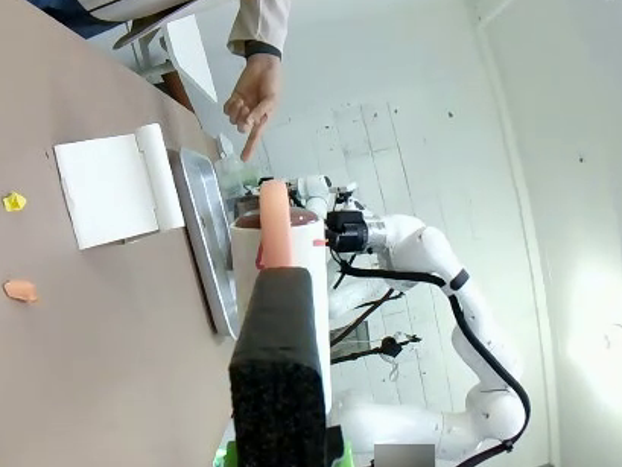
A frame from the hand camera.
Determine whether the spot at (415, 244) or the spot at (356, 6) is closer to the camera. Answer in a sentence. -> Of the spot at (415, 244) and the spot at (356, 6), nearest the camera position is the spot at (415, 244).
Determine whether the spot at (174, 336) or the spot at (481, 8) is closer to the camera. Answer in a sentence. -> Of the spot at (174, 336) and the spot at (481, 8), nearest the camera position is the spot at (174, 336).
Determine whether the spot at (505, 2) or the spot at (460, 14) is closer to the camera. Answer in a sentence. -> Of the spot at (505, 2) and the spot at (460, 14), nearest the camera position is the spot at (505, 2).
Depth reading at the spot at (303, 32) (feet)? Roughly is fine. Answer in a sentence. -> The camera sees the spot at (303, 32) at a depth of 14 feet.
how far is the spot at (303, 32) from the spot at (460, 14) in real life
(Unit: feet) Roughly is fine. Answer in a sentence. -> The 3D distance between the spot at (460, 14) and the spot at (303, 32) comes to 4 feet.
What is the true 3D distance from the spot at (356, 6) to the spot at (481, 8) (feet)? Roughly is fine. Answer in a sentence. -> In the real scene, the spot at (356, 6) and the spot at (481, 8) are separated by 3 feet, point to point.
